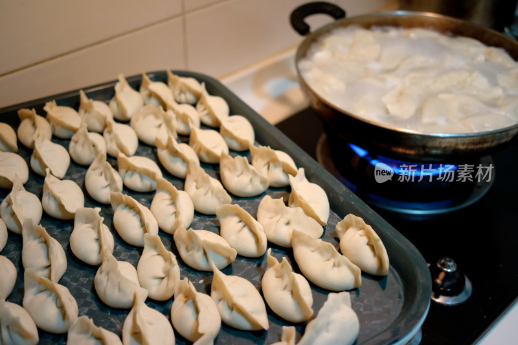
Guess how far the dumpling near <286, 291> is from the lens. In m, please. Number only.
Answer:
0.584
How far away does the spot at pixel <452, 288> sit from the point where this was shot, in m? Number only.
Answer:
0.676
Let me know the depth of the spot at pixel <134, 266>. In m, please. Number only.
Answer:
0.624
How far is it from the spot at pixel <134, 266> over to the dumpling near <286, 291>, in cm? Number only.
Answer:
13.9
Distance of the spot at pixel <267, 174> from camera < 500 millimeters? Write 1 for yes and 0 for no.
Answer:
0
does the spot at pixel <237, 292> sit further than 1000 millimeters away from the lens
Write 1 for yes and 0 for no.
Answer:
0
